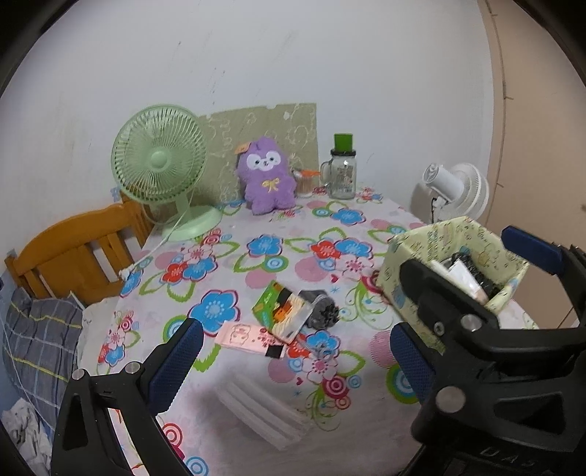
What distance separates the point at (140, 369) from the camera? Use a full sentence.
The z-distance from the camera to the point at (140, 369) is 63 millimetres.
The point at (415, 382) and the point at (208, 330): how much farther off is the second one? Use a full sentence.
The point at (208, 330) sits deeper in the scene than the point at (415, 382), by 214 millimetres.
Estimate the distance between the camera and the point at (236, 149). Use a full sentence.
In camera coordinates, the point at (236, 149) has a depth of 564 millimetres.
Which object has the greater depth, the point at (322, 141) or the point at (215, 324)? Use a full sentence.
Comparing the point at (322, 141) with the point at (215, 324), the object at greater depth is the point at (322, 141).
Need depth of the point at (358, 198) from the camera. Use a full sentence.
From the lens, the point at (358, 198) is about 622 millimetres away.
